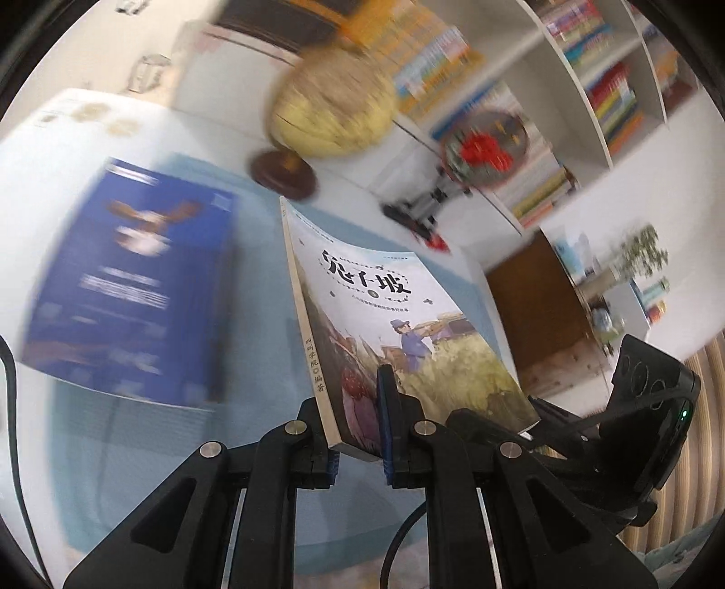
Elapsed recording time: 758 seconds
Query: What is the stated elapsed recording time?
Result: The stated elapsed recording time is 758 seconds.
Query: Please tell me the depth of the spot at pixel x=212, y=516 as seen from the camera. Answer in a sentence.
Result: The spot at pixel x=212, y=516 appears at a camera distance of 4.8 cm.
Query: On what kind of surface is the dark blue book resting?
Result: It is resting on a white table partly covered by a light blue mat.
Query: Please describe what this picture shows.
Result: A black robotic gripper is holding an illustrated paperback book above a white table with a light blue covering, with a dark blue book lying nearby and shelves of books in the background.
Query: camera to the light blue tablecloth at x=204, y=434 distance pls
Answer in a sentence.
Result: Relative to the camera, the light blue tablecloth at x=204, y=434 sits at a depth of 18.6 cm.
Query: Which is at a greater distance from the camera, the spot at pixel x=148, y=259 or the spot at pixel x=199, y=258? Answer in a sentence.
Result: Comparing how far the spot at pixel x=148, y=259 and the spot at pixel x=199, y=258 are from the camera, the farther is the spot at pixel x=199, y=258.
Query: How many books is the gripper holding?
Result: One book.
